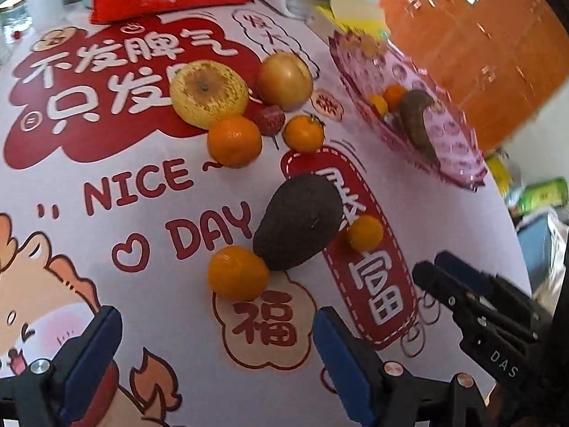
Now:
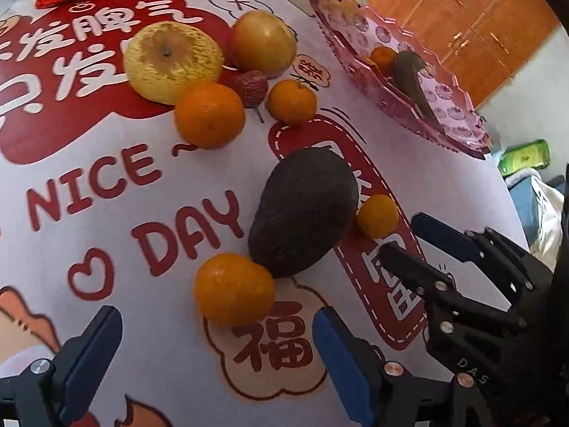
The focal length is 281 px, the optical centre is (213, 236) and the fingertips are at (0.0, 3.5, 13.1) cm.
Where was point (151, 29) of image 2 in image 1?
[194, 67]
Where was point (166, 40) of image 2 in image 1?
[204, 78]
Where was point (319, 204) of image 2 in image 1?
[309, 220]
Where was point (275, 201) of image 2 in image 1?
[275, 214]
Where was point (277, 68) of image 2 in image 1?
[294, 105]
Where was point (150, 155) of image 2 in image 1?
[186, 167]
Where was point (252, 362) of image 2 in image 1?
[247, 335]
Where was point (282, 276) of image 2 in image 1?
[276, 270]
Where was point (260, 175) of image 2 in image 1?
[269, 192]
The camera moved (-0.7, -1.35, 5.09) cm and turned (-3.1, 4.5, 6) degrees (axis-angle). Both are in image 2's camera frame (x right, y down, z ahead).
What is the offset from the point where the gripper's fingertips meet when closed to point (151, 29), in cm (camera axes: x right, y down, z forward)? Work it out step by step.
Match in image 1: (194, 67)
Lens distortion: too large to triangulate
Depth by eye ≈ 15.0 cm
Right of the camera ≈ -4.2 cm
Down from the camera ≈ -14.2 cm
Offset = (right, down, depth) - fingertips = (-4.2, -14.2, 15.0) - (0.0, 3.5, 13.1) = (-4.2, -17.7, 1.9) cm
Between the fingers? no
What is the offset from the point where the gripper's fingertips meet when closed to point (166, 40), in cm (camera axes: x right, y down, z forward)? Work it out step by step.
Match in image 1: (204, 78)
Lens distortion: too large to triangulate
Depth by eye ≈ 15.2 cm
Right of the camera ≈ -3.2 cm
Down from the camera ≈ -13.0 cm
Offset = (right, down, depth) - fingertips = (-3.2, -13.0, 15.2) - (0.0, 3.5, 13.1) = (-3.2, -16.5, 2.1) cm
Between the fingers? no
